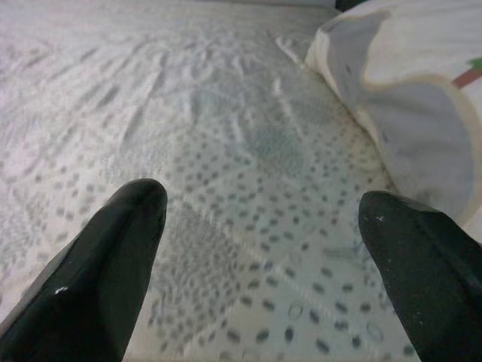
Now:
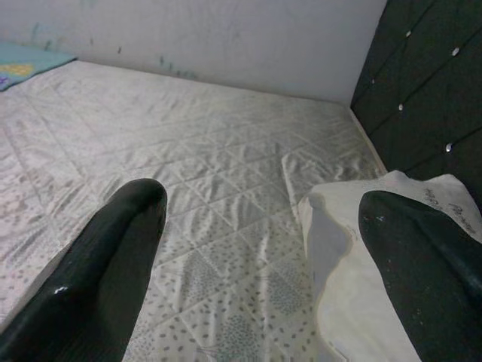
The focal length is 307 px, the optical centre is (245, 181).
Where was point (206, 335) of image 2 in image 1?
[232, 138]
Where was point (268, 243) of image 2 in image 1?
[281, 84]
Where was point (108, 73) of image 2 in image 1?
out of view
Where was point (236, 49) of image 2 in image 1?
out of view
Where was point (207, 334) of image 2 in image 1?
[233, 137]
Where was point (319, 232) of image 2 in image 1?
[343, 40]
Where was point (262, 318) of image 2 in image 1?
[293, 127]
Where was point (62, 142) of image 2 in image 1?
[19, 29]
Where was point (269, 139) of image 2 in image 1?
[259, 28]
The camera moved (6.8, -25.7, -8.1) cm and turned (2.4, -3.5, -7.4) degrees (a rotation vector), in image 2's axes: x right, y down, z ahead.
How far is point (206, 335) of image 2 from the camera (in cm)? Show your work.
In image 1: (232, 138)
Lens distortion: small
Without the rotation = (232, 138) rotated by (-2.4, 3.5, 7.4) degrees = (256, 151)
Disparity in y = 151 - 335 = -184 px
Pixels from centre = 151 - 181 = -30 px
Depth = (focal length × move down - pixels from centre × move ahead) / disparity = (307 × (-25.7) - (-30) × (-8.1)) / (-184) = (-7889.9 - 243) / (-184) = -8132.9 / (-184) = 44.2 cm
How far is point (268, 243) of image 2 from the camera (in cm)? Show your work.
In image 1: (281, 84)
Lens distortion: small
Without the rotation = (281, 84) rotated by (-2.4, 3.5, 7.4) degrees = (311, 104)
Disparity in y = 104 - 243 = -139 px
Pixels from centre = 104 - 181 = -77 px
Depth = (focal length × move down - pixels from centre × move ahead) / disparity = (307 × (-25.7) - (-77) × (-8.1)) / (-139) = (-7889.9 - 623.7) / (-139) = -8513.6 / (-139) = 61.2 cm
